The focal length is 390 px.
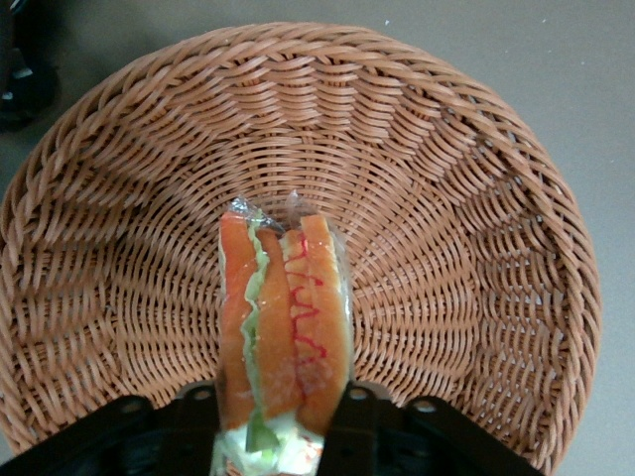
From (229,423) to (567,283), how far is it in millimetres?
160

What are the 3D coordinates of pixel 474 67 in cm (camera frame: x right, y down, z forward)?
(8.8, -10.0, 21.7)

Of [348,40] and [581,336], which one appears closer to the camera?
[348,40]

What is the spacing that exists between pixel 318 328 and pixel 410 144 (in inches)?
4.50

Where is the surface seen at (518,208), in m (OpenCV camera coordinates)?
(0.094, -0.016, 0.182)

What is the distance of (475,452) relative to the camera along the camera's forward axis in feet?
0.30

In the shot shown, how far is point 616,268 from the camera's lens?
23.9 centimetres

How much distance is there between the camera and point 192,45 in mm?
160

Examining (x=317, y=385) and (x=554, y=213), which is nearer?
(x=317, y=385)

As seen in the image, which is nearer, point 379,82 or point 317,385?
point 317,385

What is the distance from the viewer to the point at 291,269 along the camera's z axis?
0.466 ft

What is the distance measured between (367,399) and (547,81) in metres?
0.21

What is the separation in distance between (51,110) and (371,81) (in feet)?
0.59

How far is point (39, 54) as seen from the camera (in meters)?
0.21

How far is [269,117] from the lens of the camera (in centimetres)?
20.0

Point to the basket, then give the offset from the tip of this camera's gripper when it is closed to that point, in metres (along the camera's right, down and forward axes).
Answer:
[476, 248], offset (0.100, -0.050, 0.052)

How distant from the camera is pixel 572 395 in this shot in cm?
18.4

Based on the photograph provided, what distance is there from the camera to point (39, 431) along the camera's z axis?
0.19m
